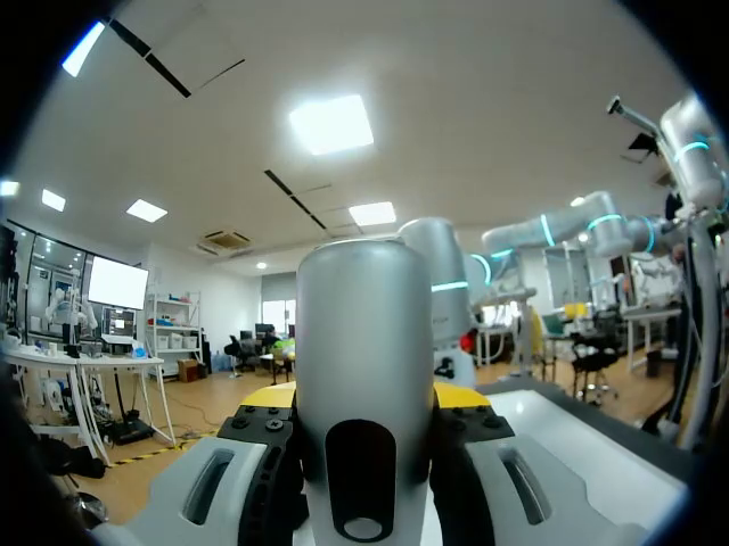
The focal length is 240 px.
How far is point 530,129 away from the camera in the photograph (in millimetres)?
1604

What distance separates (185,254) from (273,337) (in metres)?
2.699

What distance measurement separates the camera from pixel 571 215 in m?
0.511

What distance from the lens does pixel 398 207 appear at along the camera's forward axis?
3.337 meters

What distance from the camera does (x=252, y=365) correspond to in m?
4.949

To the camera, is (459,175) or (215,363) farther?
(215,363)

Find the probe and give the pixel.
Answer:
[365,375]

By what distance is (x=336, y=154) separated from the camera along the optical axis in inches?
84.41

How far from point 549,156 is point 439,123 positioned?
145.7 cm

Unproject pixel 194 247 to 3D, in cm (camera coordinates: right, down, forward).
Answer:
(-347.4, -67.4, 381.0)

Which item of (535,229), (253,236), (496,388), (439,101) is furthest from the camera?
(253,236)

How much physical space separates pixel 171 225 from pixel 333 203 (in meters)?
2.712

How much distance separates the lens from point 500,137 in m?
1.811

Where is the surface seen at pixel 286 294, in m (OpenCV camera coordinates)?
(-2.020, 0.304, 5.577)

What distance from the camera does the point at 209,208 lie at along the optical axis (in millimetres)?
2670

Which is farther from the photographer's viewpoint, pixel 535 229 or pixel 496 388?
pixel 496 388

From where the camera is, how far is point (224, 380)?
3601 millimetres

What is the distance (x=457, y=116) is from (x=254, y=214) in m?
2.852
